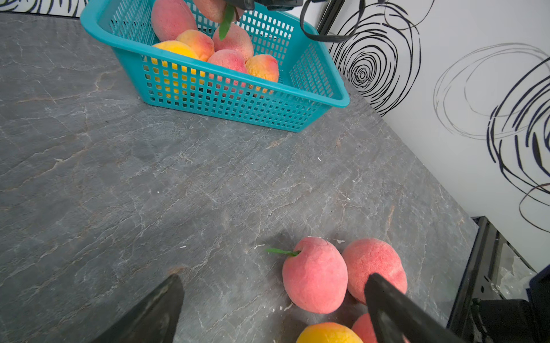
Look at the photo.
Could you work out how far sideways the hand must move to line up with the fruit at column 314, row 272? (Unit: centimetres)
4.1 centimetres to the right
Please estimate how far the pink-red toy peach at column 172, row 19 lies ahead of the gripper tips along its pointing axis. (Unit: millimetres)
Approximately 338 millimetres
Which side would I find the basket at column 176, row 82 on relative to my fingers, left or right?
Left
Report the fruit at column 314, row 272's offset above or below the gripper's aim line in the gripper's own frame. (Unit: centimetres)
8.4 centimetres down
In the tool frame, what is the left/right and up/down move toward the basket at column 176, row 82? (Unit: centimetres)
13.3 centimetres to the left and 7.3 centimetres up
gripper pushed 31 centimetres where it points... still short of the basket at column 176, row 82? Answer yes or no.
No
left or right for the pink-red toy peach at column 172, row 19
Left
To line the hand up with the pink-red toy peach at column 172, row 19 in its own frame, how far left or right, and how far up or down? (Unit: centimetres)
17.0 centimetres to the left and 16.0 centimetres up
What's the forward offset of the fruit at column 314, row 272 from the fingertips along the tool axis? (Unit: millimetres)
Approximately 69 millimetres
